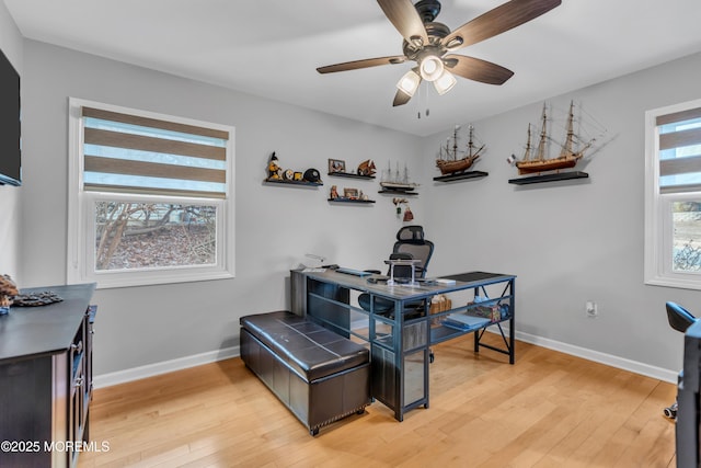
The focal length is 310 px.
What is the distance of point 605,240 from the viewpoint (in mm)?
2965

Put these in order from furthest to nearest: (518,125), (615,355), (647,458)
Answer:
(518,125), (615,355), (647,458)

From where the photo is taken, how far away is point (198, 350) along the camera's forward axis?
9.56ft

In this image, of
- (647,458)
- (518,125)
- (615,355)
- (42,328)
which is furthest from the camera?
(518,125)

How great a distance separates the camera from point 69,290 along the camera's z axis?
1.84 m

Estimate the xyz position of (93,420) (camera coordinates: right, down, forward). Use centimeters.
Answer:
(-169, 123, 206)

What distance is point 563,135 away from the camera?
3.24m

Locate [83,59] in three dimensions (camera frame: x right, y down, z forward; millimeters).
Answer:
(-2080, -1358, 2443)

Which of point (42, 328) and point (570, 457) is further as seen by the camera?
point (570, 457)

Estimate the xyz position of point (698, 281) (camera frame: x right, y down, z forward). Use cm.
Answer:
(275, 37, 248)

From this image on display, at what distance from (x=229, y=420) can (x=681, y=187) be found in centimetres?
389

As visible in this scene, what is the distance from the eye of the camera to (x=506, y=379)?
2650 mm

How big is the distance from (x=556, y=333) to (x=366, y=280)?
223 cm

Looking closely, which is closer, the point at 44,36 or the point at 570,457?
the point at 570,457

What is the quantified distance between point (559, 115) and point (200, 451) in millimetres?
4176

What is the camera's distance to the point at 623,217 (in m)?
2.85

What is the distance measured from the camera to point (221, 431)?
1.98 meters

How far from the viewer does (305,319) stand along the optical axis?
2873 mm

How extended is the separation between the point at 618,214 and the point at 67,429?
158 inches

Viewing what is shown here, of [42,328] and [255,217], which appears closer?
[42,328]

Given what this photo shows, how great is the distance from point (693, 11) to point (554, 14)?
877 millimetres

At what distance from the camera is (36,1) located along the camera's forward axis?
75.4 inches

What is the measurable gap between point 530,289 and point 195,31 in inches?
155
